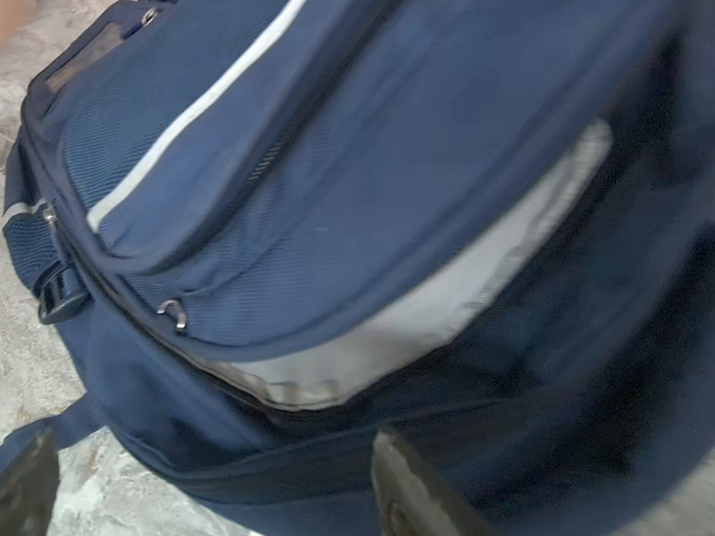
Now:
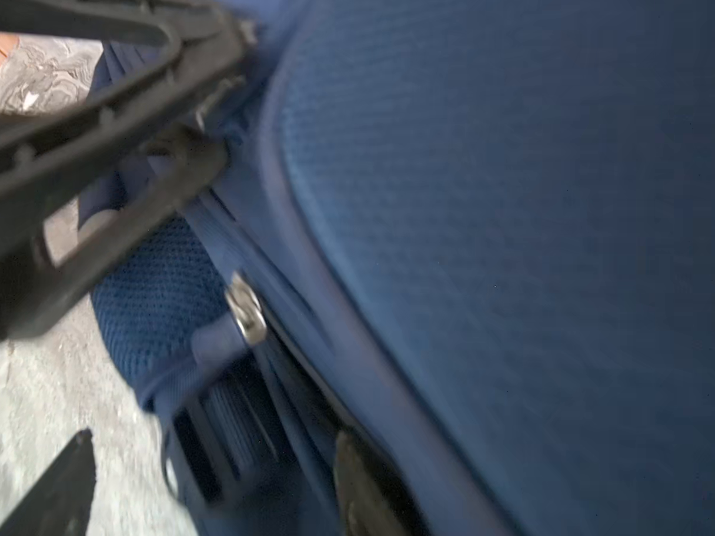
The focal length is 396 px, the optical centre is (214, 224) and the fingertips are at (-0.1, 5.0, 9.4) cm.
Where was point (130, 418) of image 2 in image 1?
[36, 328]
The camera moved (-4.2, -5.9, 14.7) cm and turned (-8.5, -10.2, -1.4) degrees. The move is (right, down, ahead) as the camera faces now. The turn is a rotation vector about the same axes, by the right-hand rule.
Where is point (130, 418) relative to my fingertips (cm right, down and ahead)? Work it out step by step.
Same point in image 1: (36, 328)
Lens distortion: small
Corrected for the turn = (36, 328) rotated by (8.5, 10.2, 1.4) degrees = (117, 260)
Parallax in y = 260 - 418 = -158 px
Pixels from centre = 260 - 224 = 36 px
Depth = (focal length * move down - pixels from centre * move ahead) / parallax = (396 * (-5.9) - 36 * 14.7) / (-158) = (-2336.4 - 529.2) / (-158) = -2865.6 / (-158) = 18.1 cm
Right of the camera: about -3.9 cm
Down from the camera: about 8.4 cm
Offset = (right, down, depth) - fingertips = (-3.9, 8.4, 18.1) - (-0.1, 5.0, 9.4) = (-3.8, 3.4, 8.7) cm
Between the fingers? no
